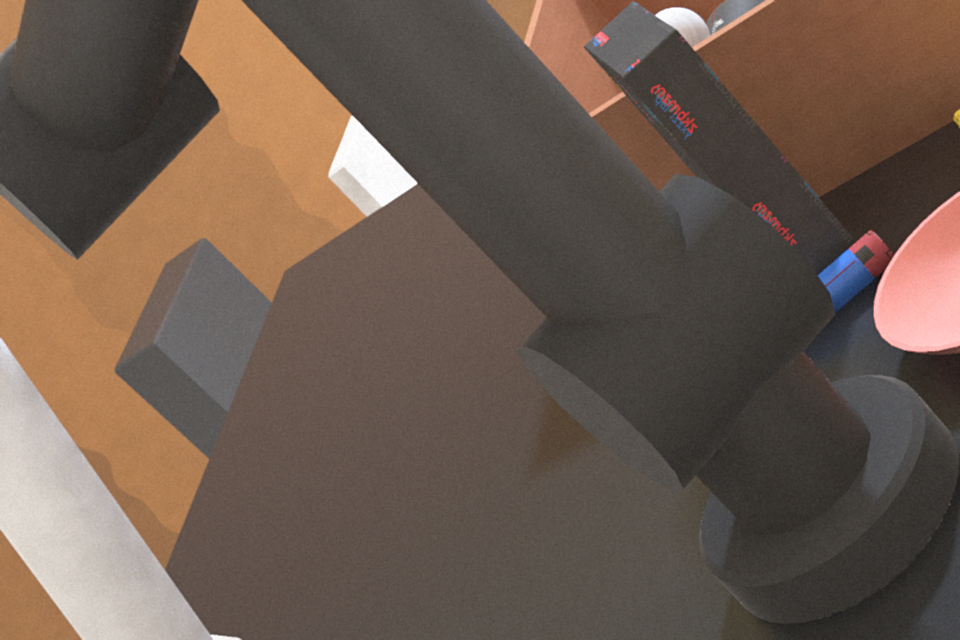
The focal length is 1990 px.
Pixel [523, 629] lies at roughly 105.4 cm from the camera.
Pixel [139, 251] lies at a distance from pixel [523, 629] of about 257.7 cm.
Taking depth into account, pixel [927, 267] and the box seen at [714, 130] are 13.1 cm apart.
Pixel [116, 553] sits 88.5 cm from the camera.
